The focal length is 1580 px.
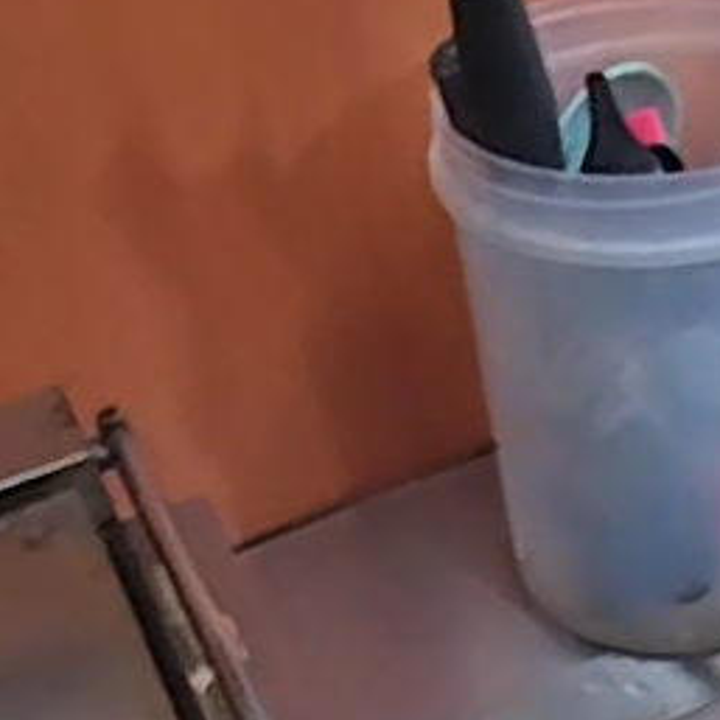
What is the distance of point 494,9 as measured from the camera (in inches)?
19.28

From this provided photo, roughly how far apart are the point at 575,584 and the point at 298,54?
0.795 feet

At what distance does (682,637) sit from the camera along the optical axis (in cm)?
64.9

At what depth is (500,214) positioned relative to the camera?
539 millimetres

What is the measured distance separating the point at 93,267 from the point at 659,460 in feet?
0.780

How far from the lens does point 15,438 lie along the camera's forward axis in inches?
20.46

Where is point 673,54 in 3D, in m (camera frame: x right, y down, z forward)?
(0.128, -0.124, 0.643)

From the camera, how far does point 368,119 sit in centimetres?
65.8

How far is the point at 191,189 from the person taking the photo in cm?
64.5

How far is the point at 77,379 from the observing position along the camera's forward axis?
667mm

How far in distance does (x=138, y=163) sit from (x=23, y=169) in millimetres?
44

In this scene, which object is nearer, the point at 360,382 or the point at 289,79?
the point at 289,79

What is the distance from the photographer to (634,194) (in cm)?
51.4

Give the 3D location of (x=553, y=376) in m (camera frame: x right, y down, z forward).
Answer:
(0.071, 0.006, 0.579)

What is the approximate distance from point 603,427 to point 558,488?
0.150 ft

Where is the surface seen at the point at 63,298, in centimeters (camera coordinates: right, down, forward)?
(-11.8, -2.4, 64.7)

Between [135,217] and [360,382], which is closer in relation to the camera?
[135,217]

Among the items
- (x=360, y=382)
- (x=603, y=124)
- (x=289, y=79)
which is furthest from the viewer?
(x=360, y=382)

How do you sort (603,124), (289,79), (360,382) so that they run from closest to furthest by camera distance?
(603,124) → (289,79) → (360,382)

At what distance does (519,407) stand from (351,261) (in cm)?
12.4

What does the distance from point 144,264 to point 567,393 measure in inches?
7.32

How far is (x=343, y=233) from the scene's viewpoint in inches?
26.83
